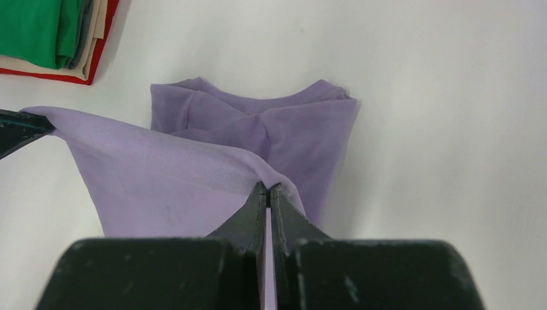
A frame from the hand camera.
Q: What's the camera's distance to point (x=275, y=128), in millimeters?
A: Roughly 329 mm.
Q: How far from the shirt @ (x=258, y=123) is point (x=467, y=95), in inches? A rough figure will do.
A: 9 in or so.
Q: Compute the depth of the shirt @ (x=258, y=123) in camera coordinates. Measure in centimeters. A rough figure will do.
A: About 34 cm.
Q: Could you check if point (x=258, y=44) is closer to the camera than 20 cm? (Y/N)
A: N
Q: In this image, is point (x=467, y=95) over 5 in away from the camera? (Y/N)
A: Y
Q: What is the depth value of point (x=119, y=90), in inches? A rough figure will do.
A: I'd say 16 in.
